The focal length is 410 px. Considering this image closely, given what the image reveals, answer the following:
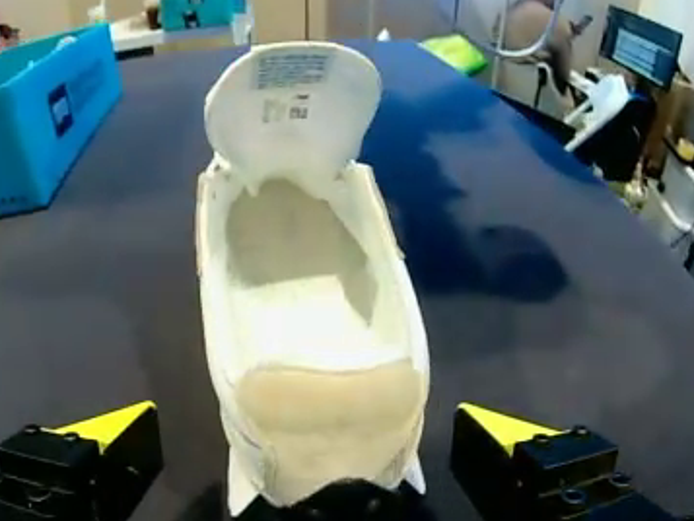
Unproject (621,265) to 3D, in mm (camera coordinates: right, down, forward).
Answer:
(258, 5, 324)

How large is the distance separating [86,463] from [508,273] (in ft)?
1.000

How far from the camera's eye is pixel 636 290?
0.985ft

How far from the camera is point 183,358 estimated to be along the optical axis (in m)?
0.232

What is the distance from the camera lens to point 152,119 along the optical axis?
500mm

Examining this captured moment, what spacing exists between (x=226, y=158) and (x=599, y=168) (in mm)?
2546

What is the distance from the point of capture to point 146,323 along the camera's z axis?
0.249m

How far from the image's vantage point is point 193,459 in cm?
18.5

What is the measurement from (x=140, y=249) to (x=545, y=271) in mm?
330

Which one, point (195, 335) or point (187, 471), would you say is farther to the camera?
point (195, 335)

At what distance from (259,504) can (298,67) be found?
20.0cm

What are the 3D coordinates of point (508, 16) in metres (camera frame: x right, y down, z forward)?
(0.758, -1.093, 1.528)

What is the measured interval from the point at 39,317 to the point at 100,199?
0.513 feet

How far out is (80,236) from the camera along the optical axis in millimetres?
310

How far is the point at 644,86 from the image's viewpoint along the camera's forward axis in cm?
181.5

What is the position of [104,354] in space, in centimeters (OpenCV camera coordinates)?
(-15.4, 6.2, 22.6)

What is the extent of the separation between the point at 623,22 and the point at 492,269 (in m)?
2.573

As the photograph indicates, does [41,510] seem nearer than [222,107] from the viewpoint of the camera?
Yes

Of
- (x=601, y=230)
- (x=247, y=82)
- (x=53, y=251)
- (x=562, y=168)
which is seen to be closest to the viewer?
(x=247, y=82)

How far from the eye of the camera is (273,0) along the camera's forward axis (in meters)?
1.923

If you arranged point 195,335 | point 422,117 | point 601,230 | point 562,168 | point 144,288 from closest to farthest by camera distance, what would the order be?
point 195,335, point 144,288, point 601,230, point 562,168, point 422,117

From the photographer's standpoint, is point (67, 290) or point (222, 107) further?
point (67, 290)

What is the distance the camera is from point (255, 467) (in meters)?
0.116
